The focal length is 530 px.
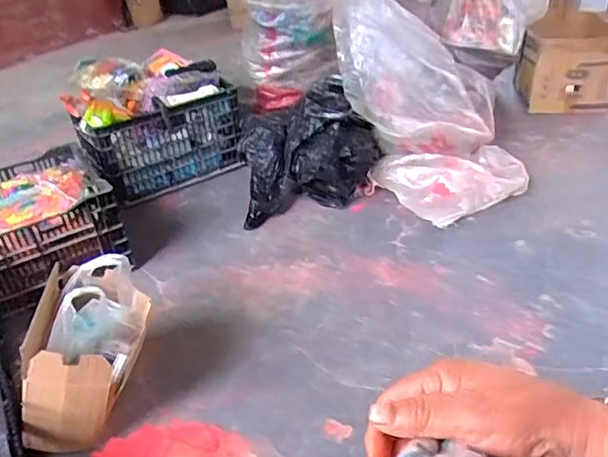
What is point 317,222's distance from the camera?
1560mm

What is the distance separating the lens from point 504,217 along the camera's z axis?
1.448 meters

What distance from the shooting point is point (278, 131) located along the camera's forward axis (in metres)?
1.607

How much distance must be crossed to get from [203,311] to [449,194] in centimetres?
77.7

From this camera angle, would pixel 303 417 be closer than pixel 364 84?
Yes

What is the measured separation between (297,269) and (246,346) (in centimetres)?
29.5

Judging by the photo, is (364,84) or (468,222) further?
(364,84)

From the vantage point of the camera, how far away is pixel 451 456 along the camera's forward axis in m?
0.271

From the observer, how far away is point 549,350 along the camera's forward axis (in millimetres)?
1053

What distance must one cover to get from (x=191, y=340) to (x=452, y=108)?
1.070 meters

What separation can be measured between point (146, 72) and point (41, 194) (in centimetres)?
60.0

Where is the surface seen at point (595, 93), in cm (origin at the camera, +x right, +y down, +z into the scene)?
(111.2, -51.2, 201.5)

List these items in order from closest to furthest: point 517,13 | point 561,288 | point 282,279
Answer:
point 561,288, point 282,279, point 517,13

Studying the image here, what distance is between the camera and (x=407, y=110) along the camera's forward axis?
5.354ft

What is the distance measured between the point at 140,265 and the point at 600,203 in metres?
1.280

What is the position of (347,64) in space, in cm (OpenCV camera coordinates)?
(13.5, -50.9, 164.6)

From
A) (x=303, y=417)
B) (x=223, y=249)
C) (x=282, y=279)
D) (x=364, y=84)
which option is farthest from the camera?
(x=364, y=84)

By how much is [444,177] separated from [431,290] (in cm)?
46.9

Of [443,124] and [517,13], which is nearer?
[443,124]

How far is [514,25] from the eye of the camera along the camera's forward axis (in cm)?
208.2

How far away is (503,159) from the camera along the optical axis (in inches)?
65.87

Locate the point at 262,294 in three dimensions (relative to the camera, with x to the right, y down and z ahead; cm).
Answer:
(-10.0, 15.9, 127.6)

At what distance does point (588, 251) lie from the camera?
1323mm
